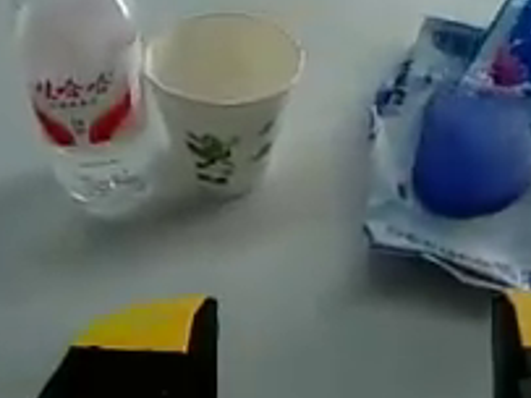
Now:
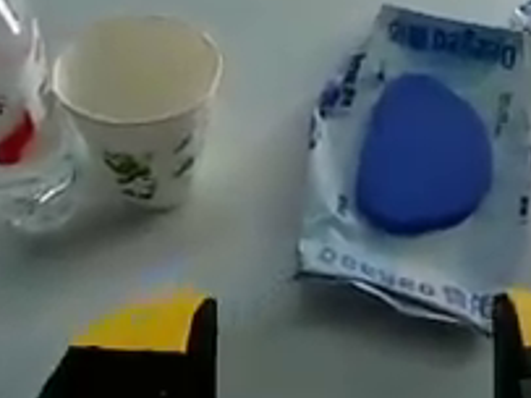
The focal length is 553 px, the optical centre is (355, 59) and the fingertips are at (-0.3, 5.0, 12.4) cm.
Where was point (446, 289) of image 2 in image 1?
[498, 264]
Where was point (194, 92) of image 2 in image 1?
[283, 78]
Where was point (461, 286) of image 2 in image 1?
[510, 263]
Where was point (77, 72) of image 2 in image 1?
[168, 58]
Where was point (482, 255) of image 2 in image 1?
[527, 237]
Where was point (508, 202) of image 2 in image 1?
out of view
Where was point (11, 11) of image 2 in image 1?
out of view
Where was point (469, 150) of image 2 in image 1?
[512, 144]
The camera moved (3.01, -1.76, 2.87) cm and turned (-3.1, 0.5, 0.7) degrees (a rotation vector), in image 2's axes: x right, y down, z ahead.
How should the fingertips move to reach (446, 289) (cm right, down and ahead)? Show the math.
Match in image 1: (498, 264)
Lens distortion: large, but it has little effect on this depth
Corrected for the turn = (498, 264) rotated by (3.1, -0.5, -0.7) degrees = (493, 229)
Shift in y = 229 - 289 = -60 px
Pixels from centre = 229 - 59 = 170 px
Depth = (focal length × move down - pixels from centre × move ahead) / shift = (553 × (-1.76) - 170 × 2.87) / (-60) = (-973.28 - 487.9) / (-60) = -1461.18 / (-60) = 24.4 cm
Right of the camera ≈ 4.3 cm
Down from the camera ≈ 10.9 cm
From the fingertips = (right, down, depth) - fingertips = (4.3, 10.9, 24.4) - (-0.3, 5.0, 12.4) = (4.6, 5.9, 12.0) cm
Is that point where the fingertips would close? no
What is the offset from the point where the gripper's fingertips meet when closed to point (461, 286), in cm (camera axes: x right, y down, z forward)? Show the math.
Match in image 1: (510, 263)
Lens distortion: large, but it has little effect on this depth
Corrected for the turn = (510, 263) rotated by (3.1, -0.5, -0.7) degrees = (504, 227)
Shift in y = 227 - 286 = -59 px
Pixels from centre = 227 - 59 = 168 px
Depth = (focal length × move down - pixels from centre × move ahead) / shift = (553 × (-1.76) - 168 × 2.87) / (-59) = (-973.28 - 482.16) / (-59) = -1455.44 / (-59) = 24.7 cm
Right of the camera ≈ 5.1 cm
Down from the camera ≈ 11.0 cm
From the fingertips = (right, down, depth) - fingertips = (5.1, 11.0, 24.7) - (-0.3, 5.0, 12.4) = (5.4, 6.0, 12.3) cm
Is that point where the fingertips would close? no
